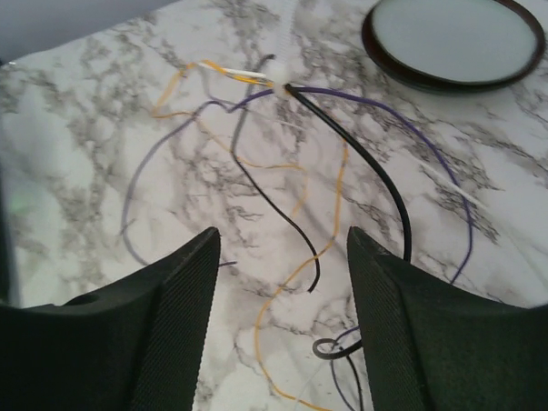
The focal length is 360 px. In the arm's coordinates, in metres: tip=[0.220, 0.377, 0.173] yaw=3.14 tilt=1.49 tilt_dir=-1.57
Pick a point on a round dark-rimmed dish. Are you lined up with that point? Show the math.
Round dark-rimmed dish: at (408, 75)
Spot straight below the gripper: (303, 332)
Gap right in the image ≈ 0.124 m
Gap up in the image ≈ 0.257 m
Image right, in the arm's axes = (cos(yaw), sin(yaw)) = (cos(3.14), sin(3.14)) = (-1.000, 0.002)
Image up, in the arm's axes = (-sin(yaw), cos(yaw)) = (-0.002, -1.000)
Move = gap right * image right + gap up * image up = 0.124 * (-1.000, 0.002) + 0.257 * (-0.002, -1.000) = (-0.125, -0.257) m
Target = tip + move = (0.220, 0.377) + (-0.125, -0.257) = (0.095, 0.120) m
Distance to move = sqrt((-0.125)^2 + (-0.257)^2) = 0.286 m
Lined up (within 0.02 m)? 0.286 >= 0.02, so no
